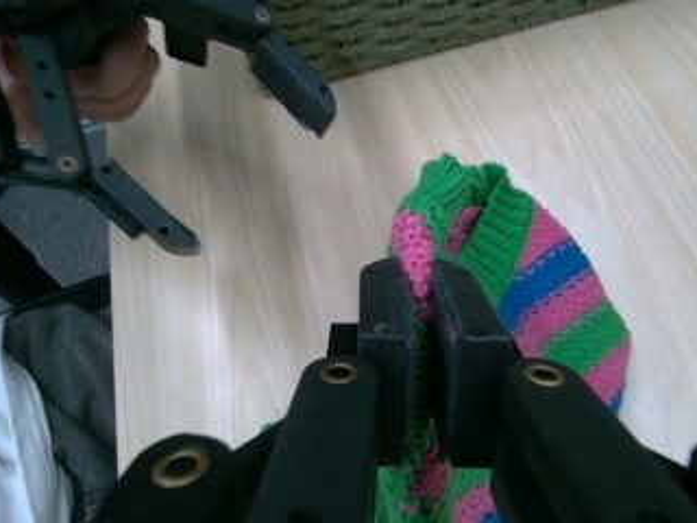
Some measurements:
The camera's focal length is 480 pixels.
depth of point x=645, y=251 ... 8.9 inches
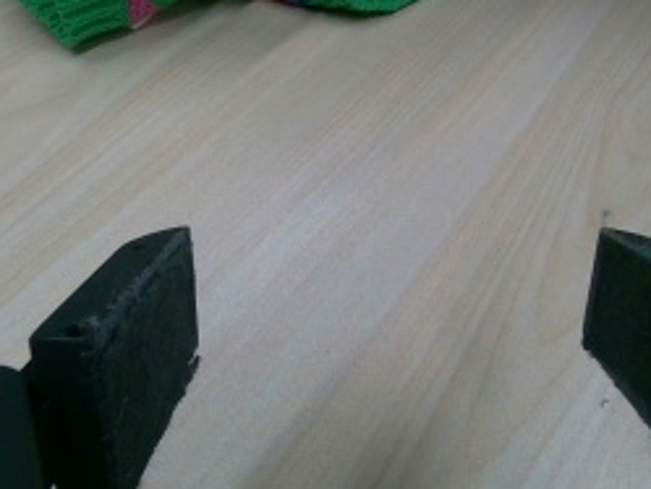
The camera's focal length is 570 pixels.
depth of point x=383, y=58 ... 8.3 inches
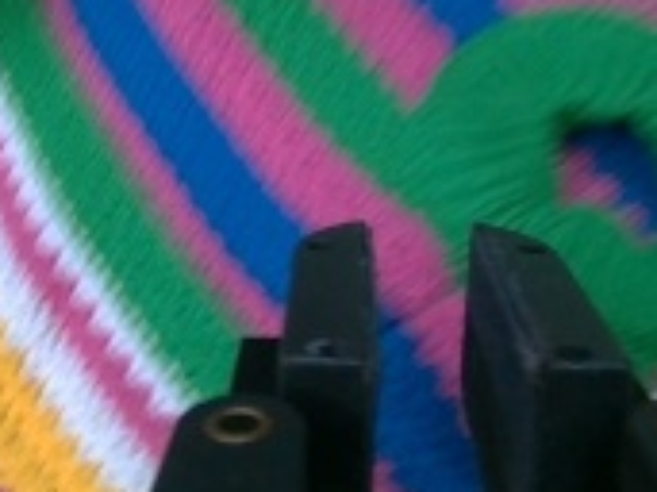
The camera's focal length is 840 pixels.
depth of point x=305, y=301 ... 3.3 inches
